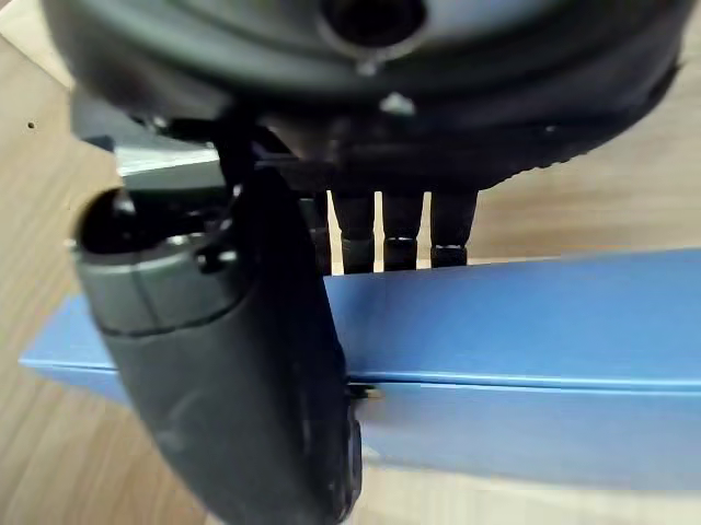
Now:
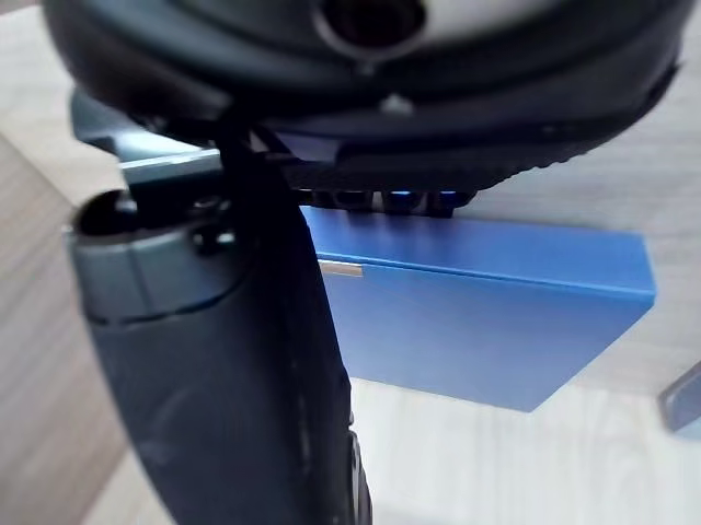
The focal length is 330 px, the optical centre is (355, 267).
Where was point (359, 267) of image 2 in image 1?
hidden
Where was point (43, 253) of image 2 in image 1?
hidden
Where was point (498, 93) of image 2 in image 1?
on the gripper
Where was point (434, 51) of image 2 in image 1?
on the gripper
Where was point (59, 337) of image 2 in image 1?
hidden
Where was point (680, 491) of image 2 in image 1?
out of view
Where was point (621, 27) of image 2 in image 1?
on the gripper
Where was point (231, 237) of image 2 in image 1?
on the gripper
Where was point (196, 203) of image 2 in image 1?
on the gripper
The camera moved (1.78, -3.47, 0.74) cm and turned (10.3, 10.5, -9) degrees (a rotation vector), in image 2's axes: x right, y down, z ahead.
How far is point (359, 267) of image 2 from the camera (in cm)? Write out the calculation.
In image 1: hidden, so can't triangulate
Depth by eye ~ 15.8 cm
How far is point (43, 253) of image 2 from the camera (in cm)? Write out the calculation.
In image 1: hidden, so can't triangulate
Depth by eye ~ 27.3 cm
